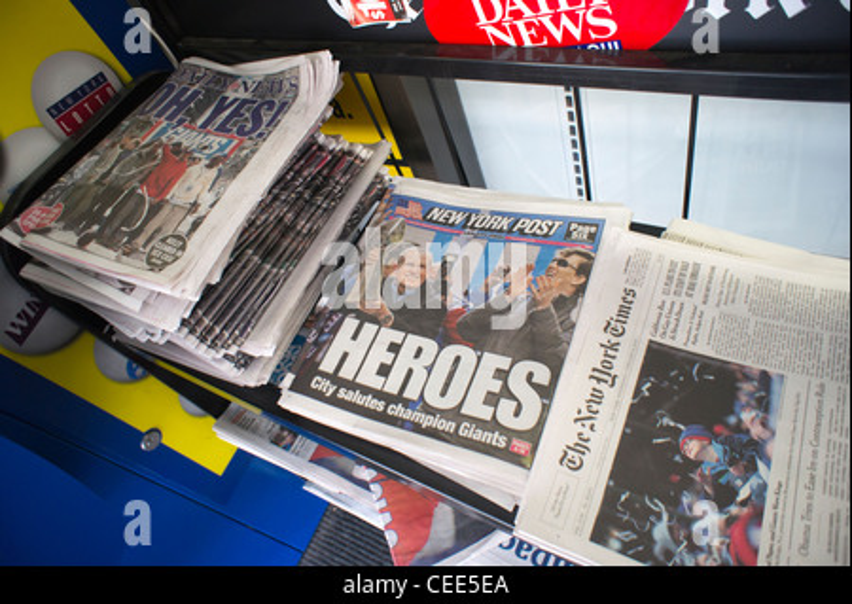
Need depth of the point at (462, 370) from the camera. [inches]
Maybe 26.3 in.
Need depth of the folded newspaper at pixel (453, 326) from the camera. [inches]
Maybe 27.6 in.
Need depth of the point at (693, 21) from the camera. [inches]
Maybe 24.1 in.
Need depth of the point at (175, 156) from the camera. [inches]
Maybe 30.1 in.
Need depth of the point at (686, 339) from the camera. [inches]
Maybe 24.8 in.
